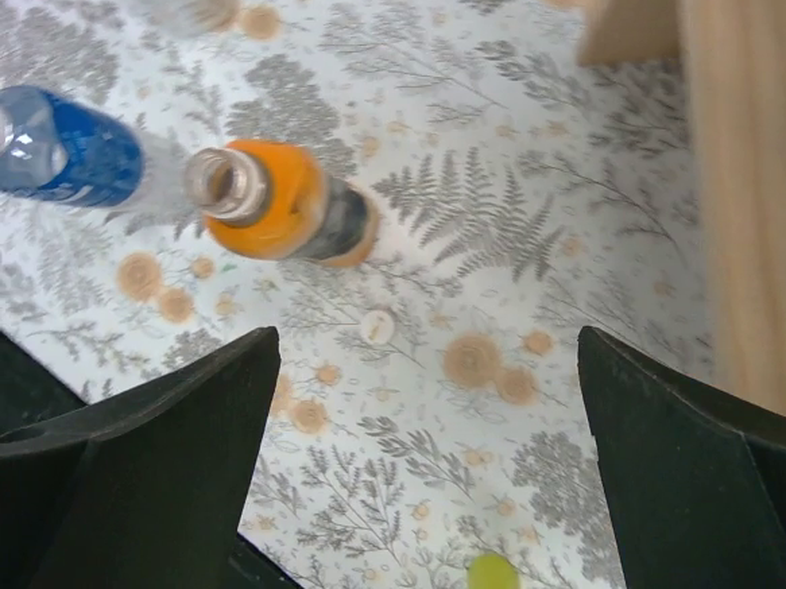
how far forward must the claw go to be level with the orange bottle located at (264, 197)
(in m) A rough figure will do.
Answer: 0.10
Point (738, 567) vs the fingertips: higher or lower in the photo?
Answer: lower
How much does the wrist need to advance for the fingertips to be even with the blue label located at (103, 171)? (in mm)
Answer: 164
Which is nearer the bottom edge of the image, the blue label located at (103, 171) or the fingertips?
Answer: the fingertips
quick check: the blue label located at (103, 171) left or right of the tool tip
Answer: left
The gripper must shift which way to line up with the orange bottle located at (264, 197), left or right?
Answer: left
